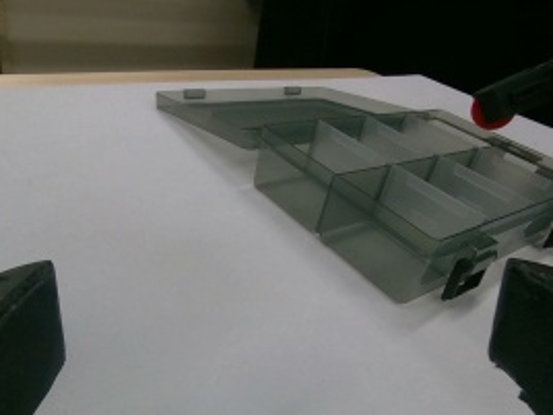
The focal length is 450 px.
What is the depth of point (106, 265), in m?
0.209
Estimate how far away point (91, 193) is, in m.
0.256
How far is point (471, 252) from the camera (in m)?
0.212
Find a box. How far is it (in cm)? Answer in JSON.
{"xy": [372, 248], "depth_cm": 22.6}
